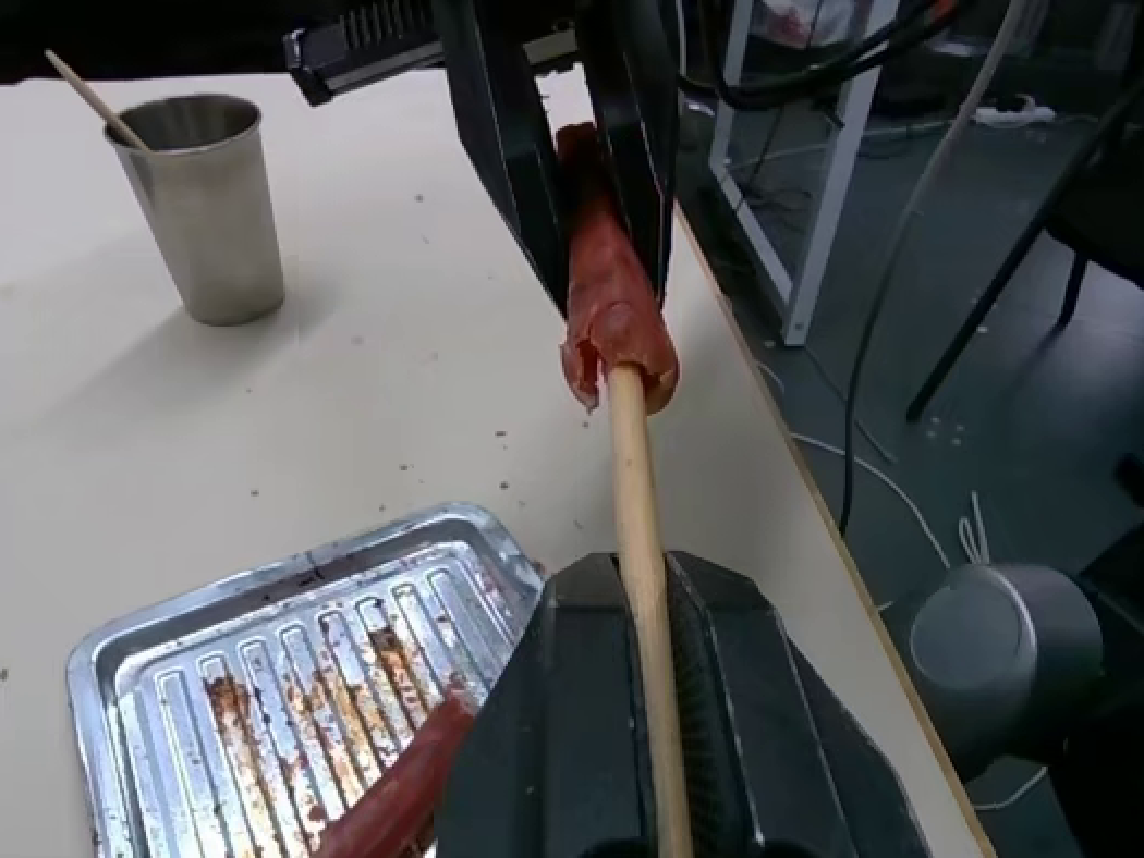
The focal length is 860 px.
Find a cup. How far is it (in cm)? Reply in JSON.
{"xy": [208, 205], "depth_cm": 35.9}
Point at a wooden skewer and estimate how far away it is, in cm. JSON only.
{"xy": [639, 545], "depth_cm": 9.3}
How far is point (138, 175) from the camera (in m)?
0.346
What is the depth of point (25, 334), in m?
0.390
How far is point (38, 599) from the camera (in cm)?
27.5
